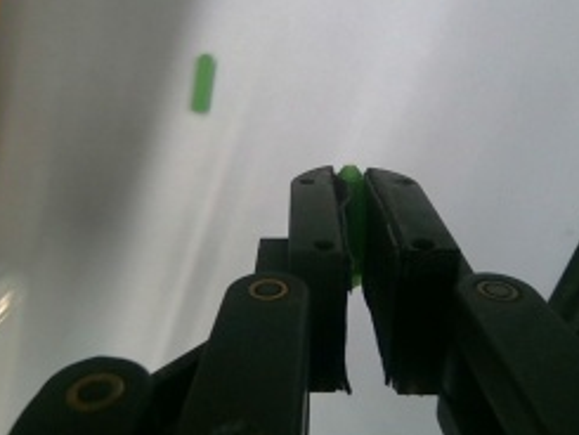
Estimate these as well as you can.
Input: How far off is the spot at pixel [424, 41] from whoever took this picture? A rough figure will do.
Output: 223 mm
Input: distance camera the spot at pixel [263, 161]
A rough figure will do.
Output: 241 mm
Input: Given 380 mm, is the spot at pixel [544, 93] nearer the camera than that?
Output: yes
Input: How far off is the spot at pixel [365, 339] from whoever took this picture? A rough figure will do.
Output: 265 mm
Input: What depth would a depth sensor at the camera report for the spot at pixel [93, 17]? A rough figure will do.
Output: 225 mm
